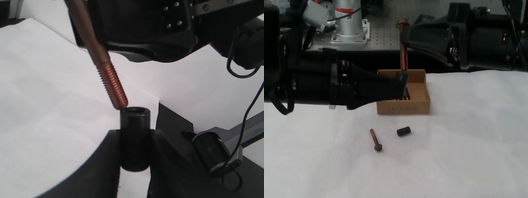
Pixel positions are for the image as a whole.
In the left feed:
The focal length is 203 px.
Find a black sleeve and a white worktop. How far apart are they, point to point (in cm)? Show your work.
Black sleeve: at (135, 138), depth ≈ 10.5 cm
White worktop: at (46, 103), depth ≈ 52.4 cm
Offset across the image ≈ 22.2 cm
Depth offset = 52.4 − 10.5 = 41.9 cm
Distance = √(offset across the image² + depth offset²) = √(22.2² + 41.9²) = 47.4 cm
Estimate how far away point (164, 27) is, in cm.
14.2
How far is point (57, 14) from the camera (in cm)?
76.4
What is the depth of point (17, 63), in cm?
58.0
